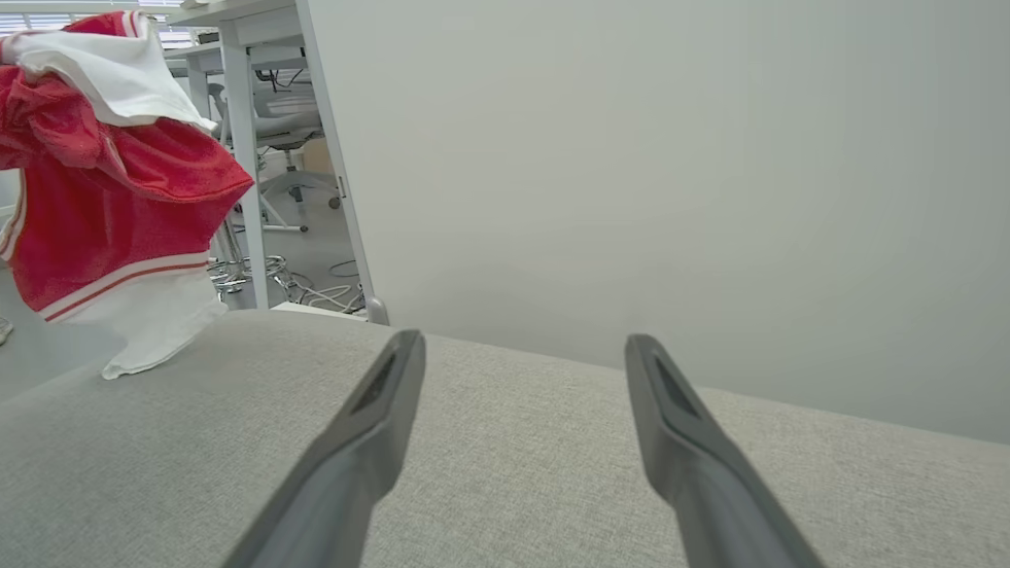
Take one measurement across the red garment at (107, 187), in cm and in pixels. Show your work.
Physical span ≈ 15.6 cm
Edge pixels: (48, 74), (152, 272)
Span in pixels = sqrt((152 - 48)^2 + (272 - 74)^2) = 224 px
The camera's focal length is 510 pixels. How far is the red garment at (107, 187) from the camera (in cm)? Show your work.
Depth = focal length * physical span / span in pixels = 510 * 15.6 / 224 = 35.5 cm
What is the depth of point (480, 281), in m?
0.730
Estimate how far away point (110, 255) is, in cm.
39.9
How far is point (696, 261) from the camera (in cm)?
54.2
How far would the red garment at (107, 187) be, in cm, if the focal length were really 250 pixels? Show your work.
Depth = focal length * physical span / span in pixels = 250 * 15.6 / 224 = 17.4 cm
